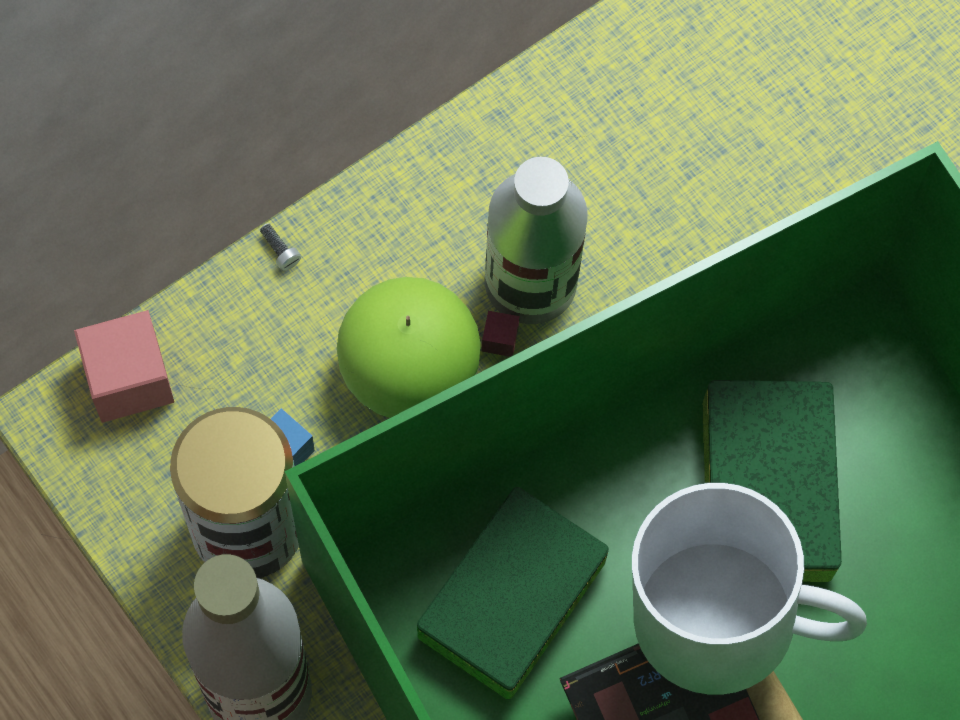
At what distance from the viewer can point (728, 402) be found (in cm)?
133.6

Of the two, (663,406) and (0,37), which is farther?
(0,37)

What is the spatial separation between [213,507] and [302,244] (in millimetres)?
243

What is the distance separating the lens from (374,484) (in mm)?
1256

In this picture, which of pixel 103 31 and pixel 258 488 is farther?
pixel 103 31

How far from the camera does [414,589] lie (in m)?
1.327

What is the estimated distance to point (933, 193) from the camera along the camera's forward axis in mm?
1275

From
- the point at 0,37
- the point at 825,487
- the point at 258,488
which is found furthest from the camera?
the point at 0,37

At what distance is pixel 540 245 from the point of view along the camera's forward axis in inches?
50.84

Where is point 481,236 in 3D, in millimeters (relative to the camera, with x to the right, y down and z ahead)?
(1, -76, 1411)

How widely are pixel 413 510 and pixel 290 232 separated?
0.196 m

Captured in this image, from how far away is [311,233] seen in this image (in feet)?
4.622

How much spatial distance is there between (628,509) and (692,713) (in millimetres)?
145

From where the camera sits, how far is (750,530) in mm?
1232

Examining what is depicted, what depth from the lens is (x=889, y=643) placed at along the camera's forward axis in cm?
132.1

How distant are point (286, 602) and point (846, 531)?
0.358m

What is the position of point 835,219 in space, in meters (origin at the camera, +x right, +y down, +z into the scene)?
(0.196, -0.078, 1.263)

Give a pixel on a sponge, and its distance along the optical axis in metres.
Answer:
(780, 457), 1.325 metres
